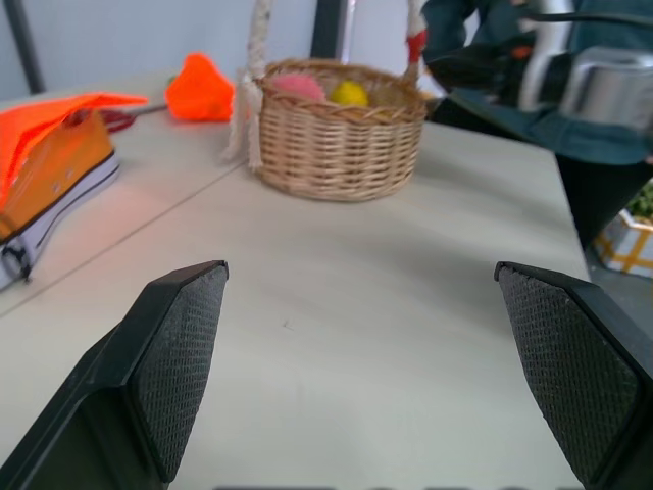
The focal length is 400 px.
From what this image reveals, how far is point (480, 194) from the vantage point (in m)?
0.480

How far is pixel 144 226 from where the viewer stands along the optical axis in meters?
0.354

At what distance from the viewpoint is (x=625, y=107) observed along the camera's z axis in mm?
315

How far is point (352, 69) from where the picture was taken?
543 mm

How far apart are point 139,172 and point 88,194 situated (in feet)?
0.238

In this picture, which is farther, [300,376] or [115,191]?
[115,191]

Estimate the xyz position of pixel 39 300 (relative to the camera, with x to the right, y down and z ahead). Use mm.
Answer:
(-193, 37, 268)

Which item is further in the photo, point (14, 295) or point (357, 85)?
point (357, 85)

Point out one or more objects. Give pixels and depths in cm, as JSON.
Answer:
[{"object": "basket", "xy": [337, 143], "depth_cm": 38.9}]

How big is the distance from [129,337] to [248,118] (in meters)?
0.397

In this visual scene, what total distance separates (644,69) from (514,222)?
0.174 metres

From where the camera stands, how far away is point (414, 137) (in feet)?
1.421

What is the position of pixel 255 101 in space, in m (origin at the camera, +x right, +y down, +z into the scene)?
(-0.070, -0.144, 0.402)

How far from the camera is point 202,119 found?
0.578m

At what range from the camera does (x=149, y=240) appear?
1.109 ft

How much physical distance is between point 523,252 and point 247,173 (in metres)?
0.302

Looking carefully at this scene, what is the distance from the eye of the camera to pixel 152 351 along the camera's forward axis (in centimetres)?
6.3

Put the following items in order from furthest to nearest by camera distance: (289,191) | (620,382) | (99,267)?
(289,191)
(99,267)
(620,382)
